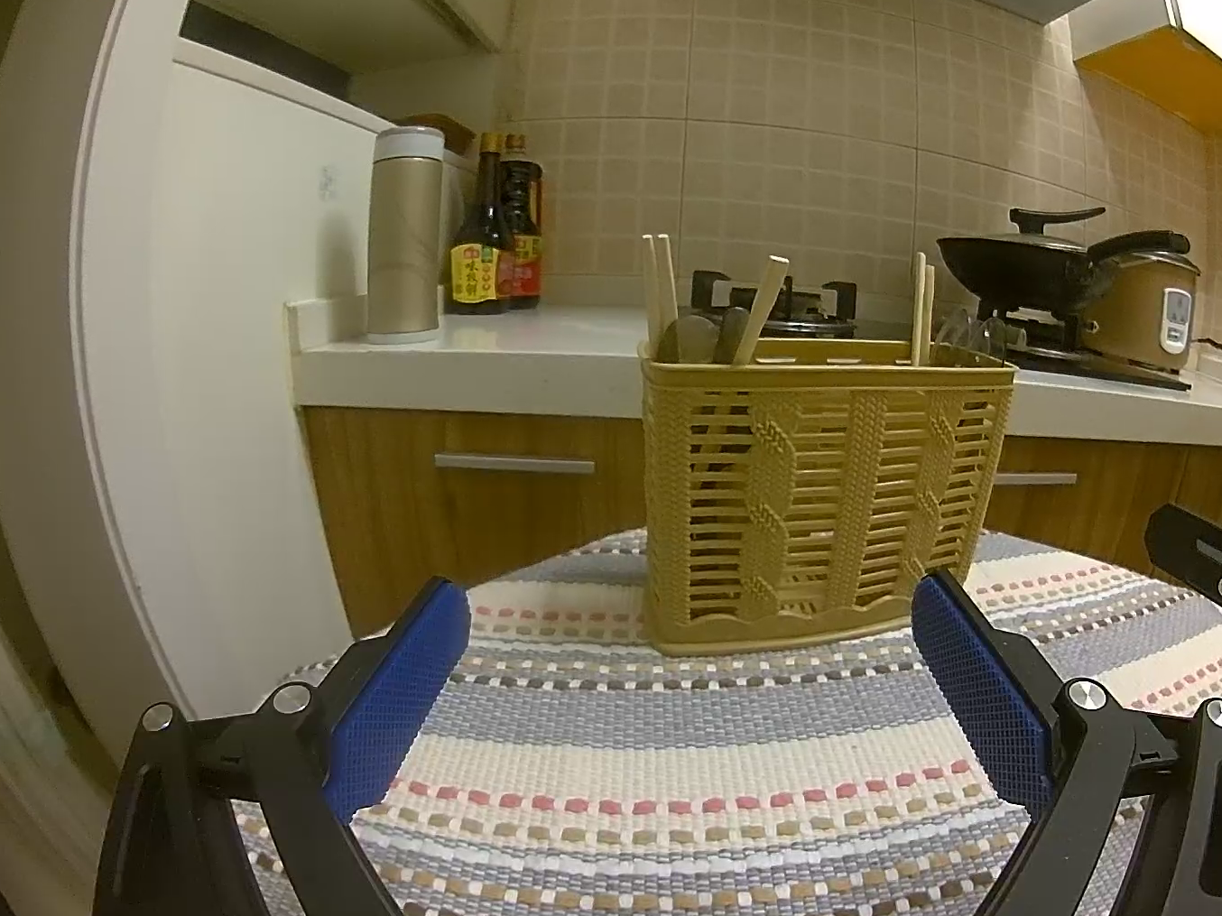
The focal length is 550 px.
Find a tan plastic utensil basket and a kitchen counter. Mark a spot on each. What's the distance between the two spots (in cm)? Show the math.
Tan plastic utensil basket: at (819, 496), depth ≈ 23.7 cm
Kitchen counter: at (476, 362), depth ≈ 41.0 cm
Gap in the image plane ≈ 23.9 cm
Depth gap = 41.0 − 23.7 = 17.3 cm
Straight-line distance = √(gap in the image plane² + depth gap²) = √(23.9² + 17.3²) = 29.5 cm
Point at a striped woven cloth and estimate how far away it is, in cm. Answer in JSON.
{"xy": [692, 802], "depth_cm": 17.0}
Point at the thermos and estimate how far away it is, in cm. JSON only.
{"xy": [406, 235], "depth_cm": 42.2}
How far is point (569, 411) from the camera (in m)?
0.423
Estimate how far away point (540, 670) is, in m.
0.237
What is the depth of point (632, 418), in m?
0.426
